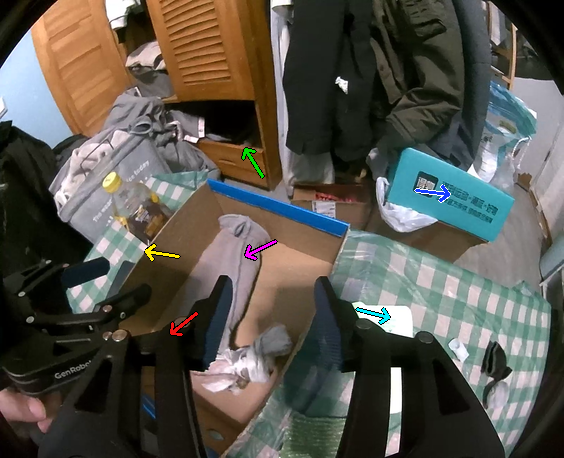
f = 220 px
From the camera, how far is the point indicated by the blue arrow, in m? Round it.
That's 0.36 meters.
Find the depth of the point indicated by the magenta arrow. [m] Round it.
It's 0.32 meters away.
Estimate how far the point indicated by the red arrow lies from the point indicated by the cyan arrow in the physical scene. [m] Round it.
~0.30 meters
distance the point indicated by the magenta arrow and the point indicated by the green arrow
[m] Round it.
My estimate is 0.60 meters.
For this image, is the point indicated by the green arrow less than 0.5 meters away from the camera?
No
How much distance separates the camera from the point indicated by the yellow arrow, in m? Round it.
Close to 0.26 meters.
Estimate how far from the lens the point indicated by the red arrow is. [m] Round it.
Roughly 0.07 meters from the viewpoint.
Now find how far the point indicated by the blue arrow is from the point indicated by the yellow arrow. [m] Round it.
I get 0.58 meters.
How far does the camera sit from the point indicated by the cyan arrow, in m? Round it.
Estimated at 0.27 meters.
